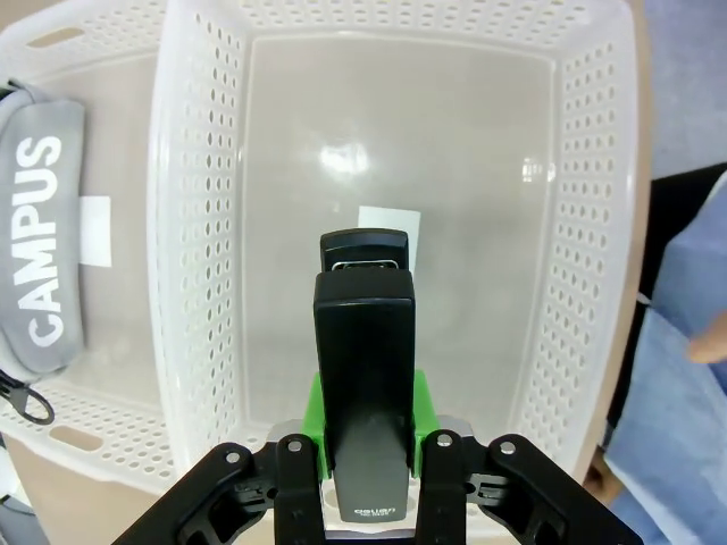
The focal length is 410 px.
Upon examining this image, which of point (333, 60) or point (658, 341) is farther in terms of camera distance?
point (658, 341)

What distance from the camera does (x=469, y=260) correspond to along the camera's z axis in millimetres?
237

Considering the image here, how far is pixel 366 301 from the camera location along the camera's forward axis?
0.339ft

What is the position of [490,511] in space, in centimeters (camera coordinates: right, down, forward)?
(3.5, 6.4, 9.8)

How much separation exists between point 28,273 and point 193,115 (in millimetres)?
169

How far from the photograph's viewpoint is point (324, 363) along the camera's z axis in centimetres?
10.9

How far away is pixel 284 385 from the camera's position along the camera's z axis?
0.26m

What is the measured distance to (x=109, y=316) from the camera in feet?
0.87

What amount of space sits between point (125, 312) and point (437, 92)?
255 mm

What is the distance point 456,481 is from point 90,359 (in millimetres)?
304

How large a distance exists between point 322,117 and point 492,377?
192 millimetres

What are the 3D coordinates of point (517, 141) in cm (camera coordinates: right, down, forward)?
(8.9, -8.1, 21.9)

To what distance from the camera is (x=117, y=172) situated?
0.787 ft

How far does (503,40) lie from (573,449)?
23.0cm

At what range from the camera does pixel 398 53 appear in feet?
0.70

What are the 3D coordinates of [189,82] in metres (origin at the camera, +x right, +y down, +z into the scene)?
(-0.083, -0.094, 0.168)

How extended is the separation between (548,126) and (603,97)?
55 millimetres

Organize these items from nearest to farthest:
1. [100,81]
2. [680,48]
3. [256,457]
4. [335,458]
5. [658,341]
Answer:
[256,457] → [335,458] → [100,81] → [658,341] → [680,48]

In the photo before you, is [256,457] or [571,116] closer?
[256,457]

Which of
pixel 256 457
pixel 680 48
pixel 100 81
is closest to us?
pixel 256 457

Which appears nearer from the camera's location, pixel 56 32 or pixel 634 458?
pixel 56 32

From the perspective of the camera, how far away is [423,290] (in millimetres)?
243

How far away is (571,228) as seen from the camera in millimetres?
200
